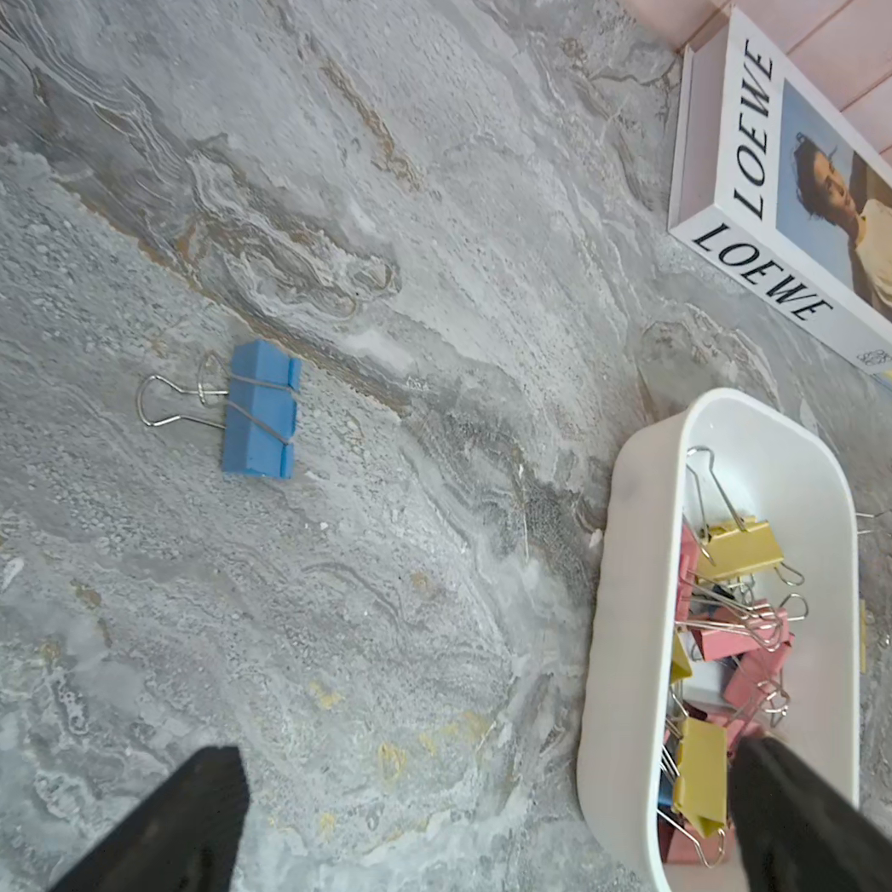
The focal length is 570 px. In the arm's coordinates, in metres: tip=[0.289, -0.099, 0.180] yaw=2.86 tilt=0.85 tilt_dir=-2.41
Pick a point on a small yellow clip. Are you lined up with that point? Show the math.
Small yellow clip: pixel (704, 749)
Spot straight below the gripper: (277, 652)
Gap right in the picture ~ 0.215 m
Gap up in the picture ~ -0.057 m
Picture right, in the arm's axes = (cos(yaw), sin(yaw)) = (cos(2.86), sin(2.86)) = (-0.961, 0.278)
Picture up, in the arm's axes = (-sin(yaw), cos(yaw)) = (-0.278, -0.961)
Move = gap right * picture right + gap up * picture up = 0.215 * (-0.961, 0.278) + (-0.057) * (-0.278, -0.961) = (-0.191, 0.115) m
Target = tip + move = (0.289, -0.099) + (-0.191, 0.115) = (0.098, 0.016) m
Distance to move = sqrt((-0.191)**2 + 0.115**2) = 0.223 m
Lined up (within 0.02 m)? 0.223 >= 0.02, so no
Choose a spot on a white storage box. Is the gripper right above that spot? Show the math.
White storage box: pixel (778, 464)
Spot straight below the gripper: (277, 652)
Gap right in the picture ~ 0.287 m
Gap up in the picture ~ 0.090 m
Picture right, in the arm's axes = (cos(yaw), sin(yaw)) = (cos(2.86), sin(2.86)) = (-0.961, 0.278)
Picture up, in the arm's axes = (-sin(yaw), cos(yaw)) = (-0.278, -0.961)
Move = gap right * picture right + gap up * picture up = 0.287 * (-0.961, 0.278) + 0.090 * (-0.278, -0.961) = (-0.301, -0.007) m
Target = tip + move = (0.289, -0.099) + (-0.301, -0.007) = (-0.012, -0.106) m
Distance to move = sqrt((-0.301)**2 + (-0.007)**2) = 0.301 m
Lined up (within 0.02 m)? 0.301 >= 0.02, so no
